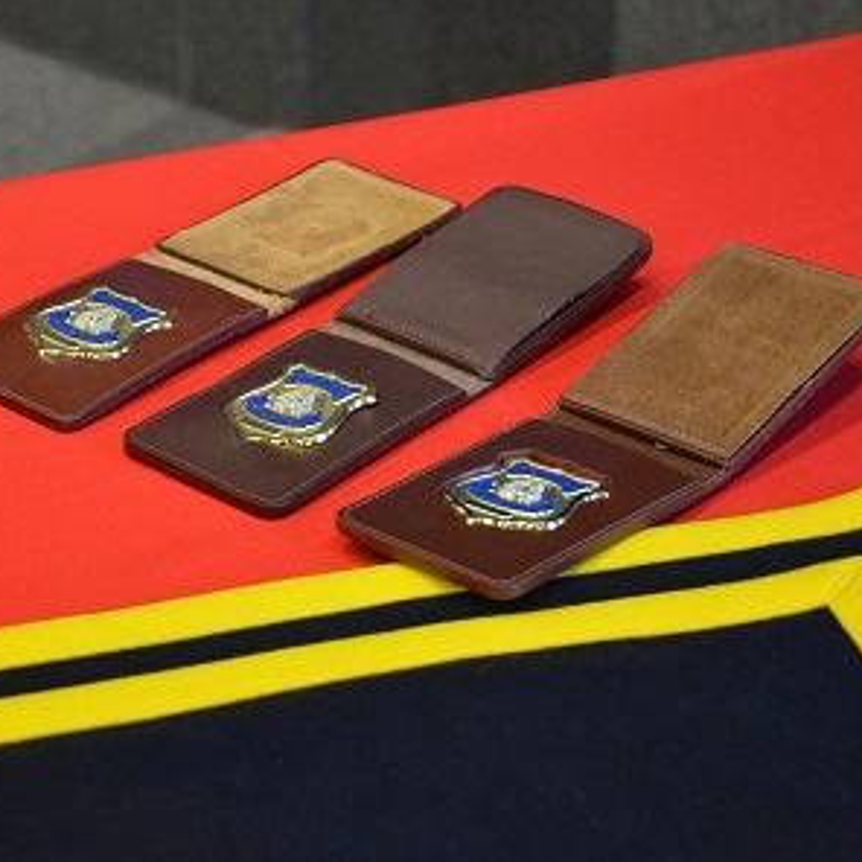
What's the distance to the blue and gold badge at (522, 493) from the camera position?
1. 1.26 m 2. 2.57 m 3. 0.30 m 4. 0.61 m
1. 1.26 m
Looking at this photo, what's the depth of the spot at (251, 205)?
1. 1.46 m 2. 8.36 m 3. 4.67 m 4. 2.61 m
1. 1.46 m
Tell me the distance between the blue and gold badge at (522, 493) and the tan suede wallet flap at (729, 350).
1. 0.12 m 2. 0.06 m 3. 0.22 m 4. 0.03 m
1. 0.12 m
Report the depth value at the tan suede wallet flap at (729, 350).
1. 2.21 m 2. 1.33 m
2. 1.33 m
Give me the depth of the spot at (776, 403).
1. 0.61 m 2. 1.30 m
2. 1.30 m
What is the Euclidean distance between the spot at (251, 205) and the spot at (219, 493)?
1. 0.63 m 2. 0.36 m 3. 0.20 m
3. 0.20 m
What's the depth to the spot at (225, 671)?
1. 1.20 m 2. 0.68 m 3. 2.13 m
1. 1.20 m
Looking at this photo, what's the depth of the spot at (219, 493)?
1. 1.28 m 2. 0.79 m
1. 1.28 m
